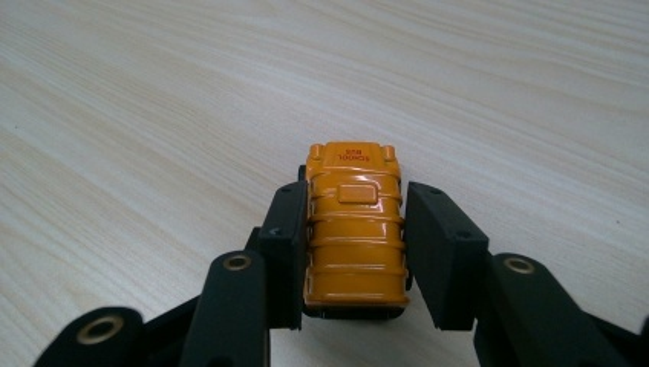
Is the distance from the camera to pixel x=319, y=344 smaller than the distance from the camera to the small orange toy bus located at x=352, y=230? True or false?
False.

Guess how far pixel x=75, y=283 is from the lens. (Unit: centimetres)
13.8 cm.

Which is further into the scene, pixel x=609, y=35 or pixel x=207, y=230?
Pixel x=609, y=35.

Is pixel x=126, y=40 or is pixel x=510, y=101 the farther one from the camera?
Pixel x=126, y=40.

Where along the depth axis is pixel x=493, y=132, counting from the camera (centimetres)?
15.0 cm.

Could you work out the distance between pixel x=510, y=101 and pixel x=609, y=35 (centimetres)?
6.7 cm.

